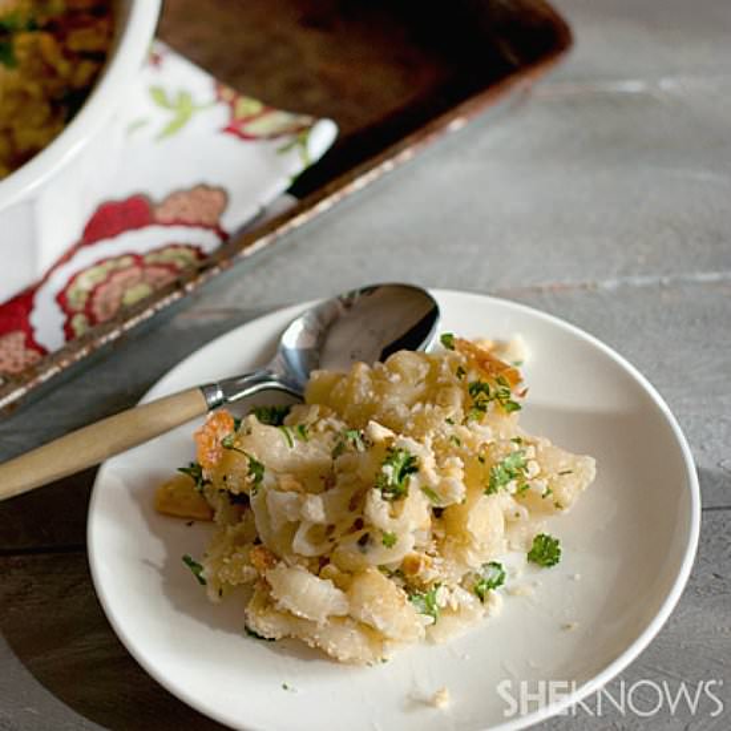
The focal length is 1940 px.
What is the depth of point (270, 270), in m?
0.831
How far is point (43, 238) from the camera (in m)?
0.771
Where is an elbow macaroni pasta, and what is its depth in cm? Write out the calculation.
Location: (376, 503)
Endpoints: (205, 562), (592, 459)
Size in pixels = sqrt((592 - 205)**2 + (562 - 459)**2) = 400 px
Real size ~ 13.0 cm
Distance = focal length * real size / size in pixels = 1940 * 13.0 / 400 = 63.0 cm
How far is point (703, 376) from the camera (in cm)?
76.8
